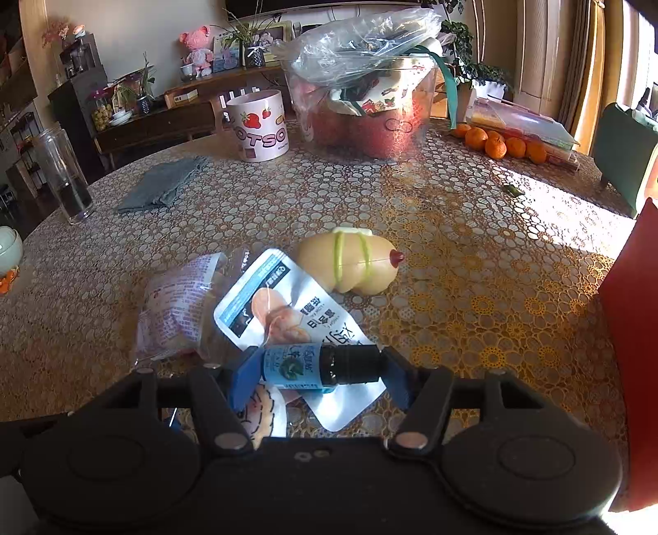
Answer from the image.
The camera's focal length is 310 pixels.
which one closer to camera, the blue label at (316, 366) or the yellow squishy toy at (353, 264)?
The blue label

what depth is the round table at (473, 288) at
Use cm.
22.5 cm

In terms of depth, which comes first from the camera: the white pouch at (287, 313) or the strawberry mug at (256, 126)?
The white pouch

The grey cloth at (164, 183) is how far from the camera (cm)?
40.0 cm

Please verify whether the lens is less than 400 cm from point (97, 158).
Yes

